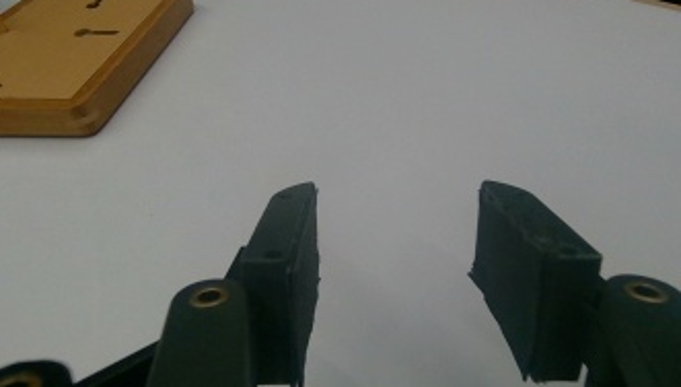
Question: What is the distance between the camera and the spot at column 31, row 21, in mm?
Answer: 314 mm from the camera.

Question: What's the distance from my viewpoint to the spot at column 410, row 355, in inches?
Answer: It's 6.1 in away.

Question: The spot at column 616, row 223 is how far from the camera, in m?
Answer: 0.190 m or so.

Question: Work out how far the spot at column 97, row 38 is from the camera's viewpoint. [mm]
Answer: The depth is 286 mm.

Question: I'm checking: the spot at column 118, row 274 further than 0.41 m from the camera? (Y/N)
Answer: N

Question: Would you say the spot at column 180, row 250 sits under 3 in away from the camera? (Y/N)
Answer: N

